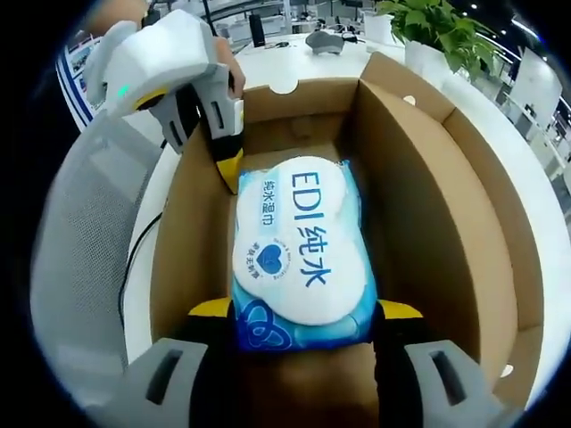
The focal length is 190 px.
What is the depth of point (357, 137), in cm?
17.2
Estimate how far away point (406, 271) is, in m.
0.109
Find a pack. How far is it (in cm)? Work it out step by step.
Position in the image: (299, 250)
Edges: (232, 257), (366, 249)
Span in pixels = √((366 - 232)² + (257 - 249)²) = 134 px
Physical span ≈ 7.5 cm
Distance = focal length · physical span / span in pixels = 190 · 7.5 / 134 = 10.6 cm
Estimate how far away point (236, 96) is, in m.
0.132
